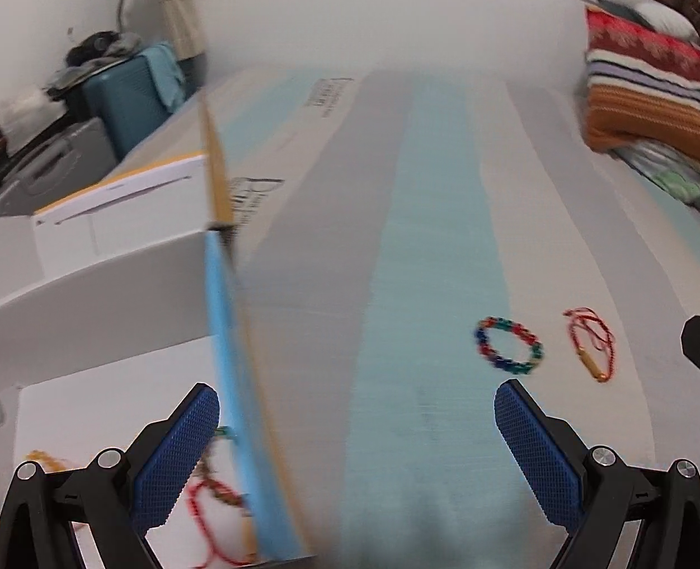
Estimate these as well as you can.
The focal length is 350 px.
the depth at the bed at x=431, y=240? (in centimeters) roughly 41.6 centimeters
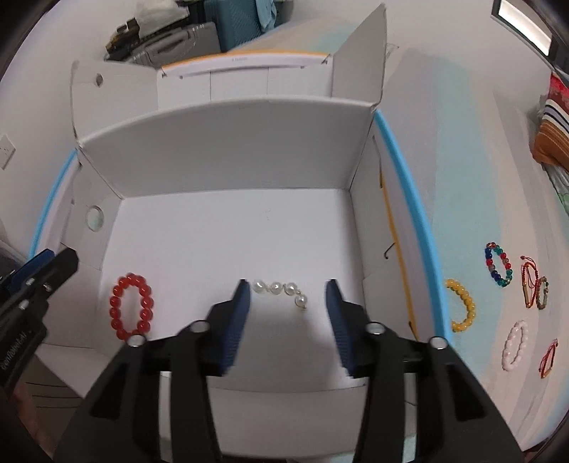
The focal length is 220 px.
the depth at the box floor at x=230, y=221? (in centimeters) roughly 23.8 centimeters
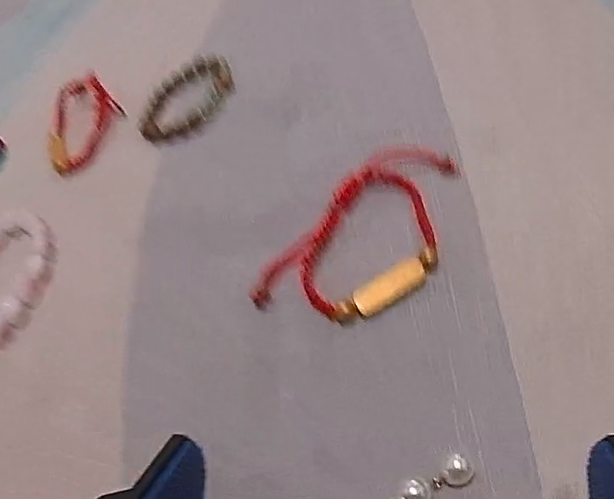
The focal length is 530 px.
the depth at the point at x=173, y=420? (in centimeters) roughly 17.9 centimeters
